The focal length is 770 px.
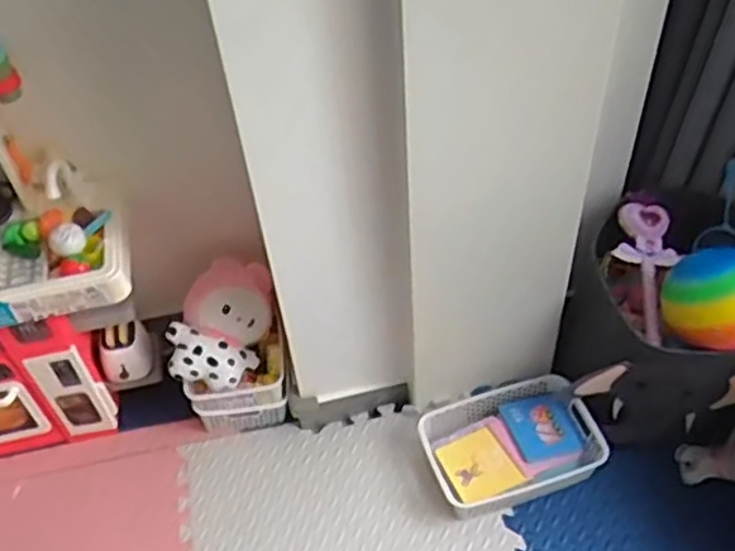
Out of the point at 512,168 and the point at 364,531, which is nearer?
the point at 512,168

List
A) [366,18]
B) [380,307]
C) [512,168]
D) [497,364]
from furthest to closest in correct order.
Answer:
[497,364] → [380,307] → [512,168] → [366,18]

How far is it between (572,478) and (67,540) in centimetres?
90.7

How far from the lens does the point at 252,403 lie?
4.647 feet

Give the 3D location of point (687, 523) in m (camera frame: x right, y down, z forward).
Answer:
(0.536, 0.417, 1.318)

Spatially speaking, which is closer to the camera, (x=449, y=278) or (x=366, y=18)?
(x=366, y=18)

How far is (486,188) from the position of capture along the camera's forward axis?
1170 millimetres

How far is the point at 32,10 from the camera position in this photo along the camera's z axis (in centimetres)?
102.0

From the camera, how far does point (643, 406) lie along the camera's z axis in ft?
4.395

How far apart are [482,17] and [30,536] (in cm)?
118.0

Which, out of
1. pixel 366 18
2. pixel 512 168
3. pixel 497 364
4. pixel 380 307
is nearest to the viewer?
pixel 366 18

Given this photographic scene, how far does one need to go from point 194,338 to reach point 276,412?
0.225m

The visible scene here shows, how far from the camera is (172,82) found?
1117 mm

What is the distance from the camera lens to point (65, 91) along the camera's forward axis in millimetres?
1134

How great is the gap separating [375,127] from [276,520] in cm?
75.5

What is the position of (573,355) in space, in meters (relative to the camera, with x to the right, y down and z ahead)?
(0.371, 0.145, 1.405)

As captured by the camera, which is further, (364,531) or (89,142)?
(364,531)

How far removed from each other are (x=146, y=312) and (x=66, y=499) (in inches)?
14.92

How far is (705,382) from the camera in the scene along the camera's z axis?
1.254 meters

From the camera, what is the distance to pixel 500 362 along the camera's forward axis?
56.16 inches

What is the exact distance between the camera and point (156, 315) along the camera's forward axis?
1.487 metres

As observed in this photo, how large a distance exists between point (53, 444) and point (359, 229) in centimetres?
77.1

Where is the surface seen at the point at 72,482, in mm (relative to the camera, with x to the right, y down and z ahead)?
(-558, 392, 1425)
